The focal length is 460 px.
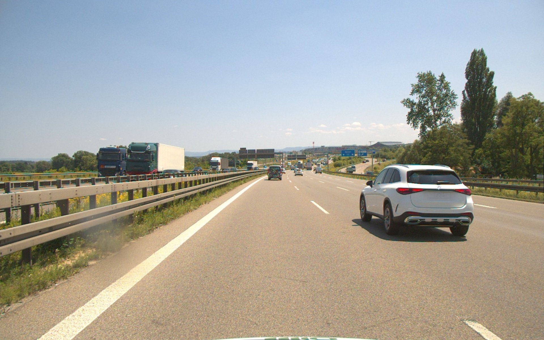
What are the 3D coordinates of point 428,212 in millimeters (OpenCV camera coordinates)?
(2966, 832, 8924)

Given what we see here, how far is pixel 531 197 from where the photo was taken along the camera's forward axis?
24291 mm

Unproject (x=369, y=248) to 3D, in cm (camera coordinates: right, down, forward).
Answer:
(181, 151, 896)

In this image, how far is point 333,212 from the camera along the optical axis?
16495mm

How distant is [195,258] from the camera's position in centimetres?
769

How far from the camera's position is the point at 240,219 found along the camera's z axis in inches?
540

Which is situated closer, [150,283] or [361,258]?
[150,283]

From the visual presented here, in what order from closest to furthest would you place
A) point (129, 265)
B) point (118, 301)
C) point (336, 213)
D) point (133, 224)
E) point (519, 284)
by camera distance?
point (118, 301)
point (519, 284)
point (129, 265)
point (133, 224)
point (336, 213)

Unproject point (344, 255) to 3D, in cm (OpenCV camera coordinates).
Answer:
(122, 150, 813)

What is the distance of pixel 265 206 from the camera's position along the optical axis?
61.3 ft

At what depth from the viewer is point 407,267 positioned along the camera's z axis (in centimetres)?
730

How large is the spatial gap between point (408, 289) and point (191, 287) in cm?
282

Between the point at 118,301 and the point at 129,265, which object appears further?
the point at 129,265

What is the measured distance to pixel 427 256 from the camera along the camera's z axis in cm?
816

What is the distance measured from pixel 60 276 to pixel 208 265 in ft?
6.98

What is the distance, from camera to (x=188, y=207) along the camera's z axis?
16132 millimetres

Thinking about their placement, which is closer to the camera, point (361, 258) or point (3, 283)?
point (3, 283)

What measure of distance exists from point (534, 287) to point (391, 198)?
4.94 metres

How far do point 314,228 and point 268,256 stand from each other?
160 inches

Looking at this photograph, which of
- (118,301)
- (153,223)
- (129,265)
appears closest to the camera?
(118,301)

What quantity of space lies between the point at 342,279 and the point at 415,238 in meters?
3.78

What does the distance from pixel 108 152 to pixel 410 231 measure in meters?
46.1

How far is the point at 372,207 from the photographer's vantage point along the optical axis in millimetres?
12944
